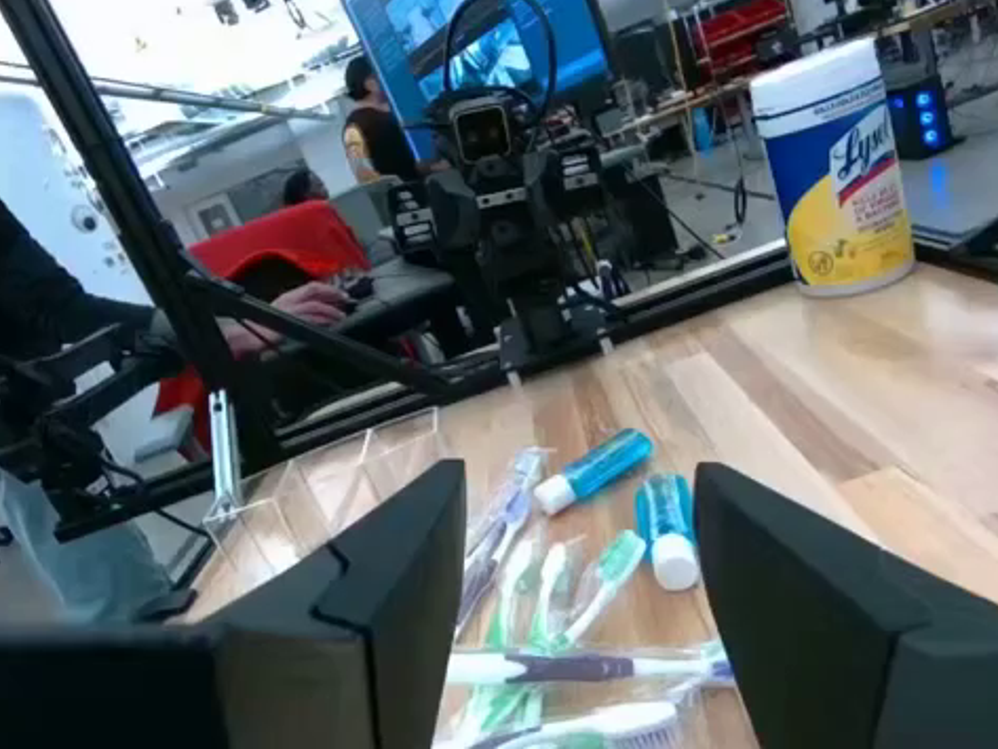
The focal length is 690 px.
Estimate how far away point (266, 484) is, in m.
0.749
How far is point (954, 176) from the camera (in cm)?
387.7
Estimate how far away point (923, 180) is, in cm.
401.9
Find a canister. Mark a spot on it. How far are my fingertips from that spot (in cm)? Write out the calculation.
Where the fingertips would meet: pixel (581, 488), depth ≈ 10.9 cm
Canister: pixel (842, 169), depth ≈ 59.5 cm
Ahead = object depth - fingertip depth = 59.5 - 10.9 = 48.6 cm
Right of the fingertips ≈ 27.7 cm
Down from the fingertips ≈ -19.5 cm
Total distance = √(ahead² + right² + down²) = √(48.6² + 27.7² + (-19.5)²) = 59.2 cm
